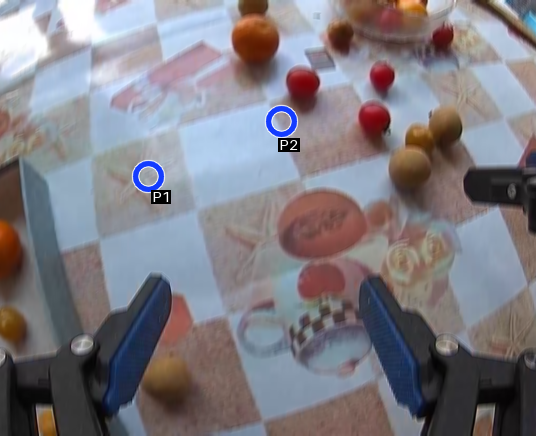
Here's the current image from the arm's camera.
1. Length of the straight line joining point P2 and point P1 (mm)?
96 millimeters
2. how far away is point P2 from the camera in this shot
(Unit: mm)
211 millimeters
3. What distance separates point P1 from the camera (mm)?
196 millimeters
